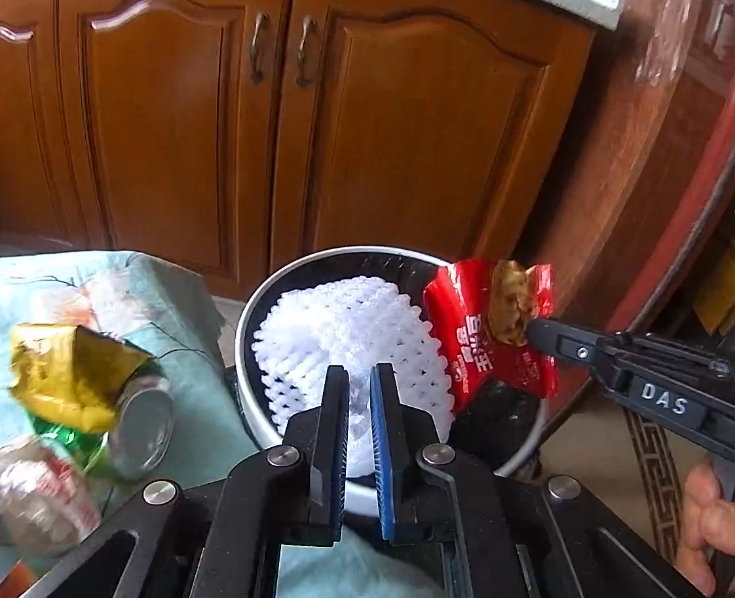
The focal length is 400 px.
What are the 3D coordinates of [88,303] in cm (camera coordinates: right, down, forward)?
(-21.1, 0.6, 25.5)

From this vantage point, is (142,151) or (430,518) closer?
(430,518)

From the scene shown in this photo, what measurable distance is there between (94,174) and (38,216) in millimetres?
230

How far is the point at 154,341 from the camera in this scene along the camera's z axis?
9.85 inches

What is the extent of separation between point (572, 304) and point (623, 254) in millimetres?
132

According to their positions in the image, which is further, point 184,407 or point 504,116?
point 504,116

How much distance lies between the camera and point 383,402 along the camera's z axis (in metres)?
0.10

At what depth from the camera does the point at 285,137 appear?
533 mm

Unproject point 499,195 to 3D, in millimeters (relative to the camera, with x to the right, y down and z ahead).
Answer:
(204, -158, 587)

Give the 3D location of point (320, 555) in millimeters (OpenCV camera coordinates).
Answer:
(-24, 137, 184)

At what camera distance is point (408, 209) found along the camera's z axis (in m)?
0.61

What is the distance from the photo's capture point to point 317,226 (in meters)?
0.64

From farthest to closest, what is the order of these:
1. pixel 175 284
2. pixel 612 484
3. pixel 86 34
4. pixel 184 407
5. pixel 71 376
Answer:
1. pixel 612 484
2. pixel 86 34
3. pixel 175 284
4. pixel 184 407
5. pixel 71 376

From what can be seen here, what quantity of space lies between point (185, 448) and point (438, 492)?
7.46 inches

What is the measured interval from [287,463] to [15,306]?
0.31m

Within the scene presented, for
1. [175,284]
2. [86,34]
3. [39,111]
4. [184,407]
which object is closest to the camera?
[184,407]

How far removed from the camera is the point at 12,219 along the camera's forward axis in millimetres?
645

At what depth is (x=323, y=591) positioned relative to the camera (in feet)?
0.55

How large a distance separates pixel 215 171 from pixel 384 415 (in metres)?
0.58

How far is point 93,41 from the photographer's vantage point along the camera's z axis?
16.25 inches

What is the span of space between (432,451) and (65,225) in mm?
872

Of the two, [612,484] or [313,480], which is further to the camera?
[612,484]

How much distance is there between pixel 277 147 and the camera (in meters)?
0.55
